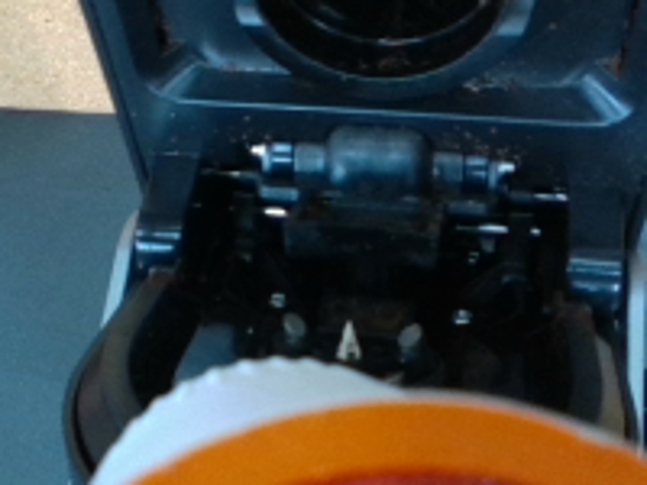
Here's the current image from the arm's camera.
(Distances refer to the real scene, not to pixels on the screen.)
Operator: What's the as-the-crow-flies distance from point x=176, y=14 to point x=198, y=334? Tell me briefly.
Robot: approx 7.2 cm
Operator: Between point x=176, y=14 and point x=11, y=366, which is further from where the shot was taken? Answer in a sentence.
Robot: Point x=11, y=366 is further.
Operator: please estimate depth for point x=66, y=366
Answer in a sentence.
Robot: It's roughly 52.0 cm from the lens.
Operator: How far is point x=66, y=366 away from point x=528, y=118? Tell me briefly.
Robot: Roughly 37.0 cm in a straight line.
